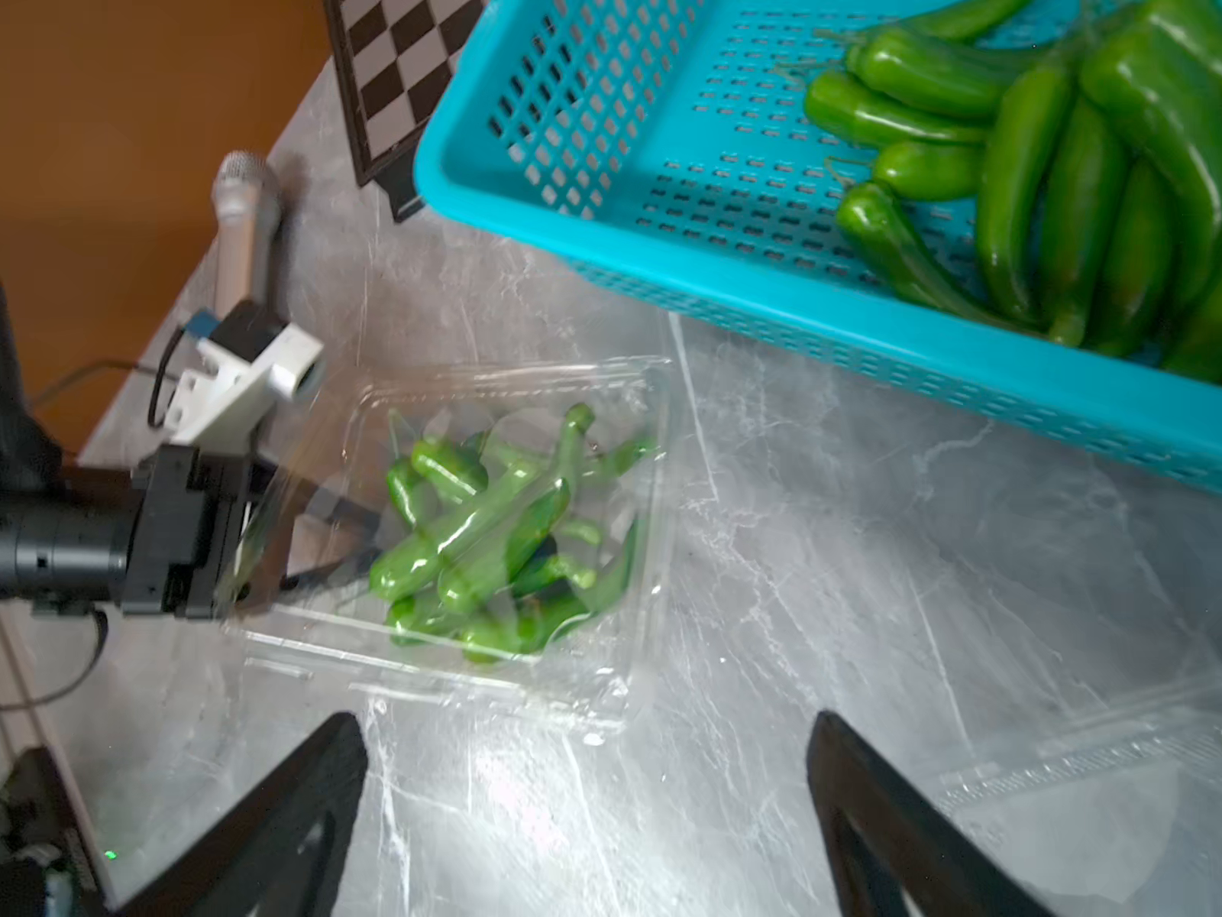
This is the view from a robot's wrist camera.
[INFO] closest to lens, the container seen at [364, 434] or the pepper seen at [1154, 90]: pepper
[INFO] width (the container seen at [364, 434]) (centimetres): 18.8
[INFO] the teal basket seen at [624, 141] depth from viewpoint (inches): 11.5
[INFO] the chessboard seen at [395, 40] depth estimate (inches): 14.7
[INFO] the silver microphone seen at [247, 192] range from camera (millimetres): 397
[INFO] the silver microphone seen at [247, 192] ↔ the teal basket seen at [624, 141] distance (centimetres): 30.2
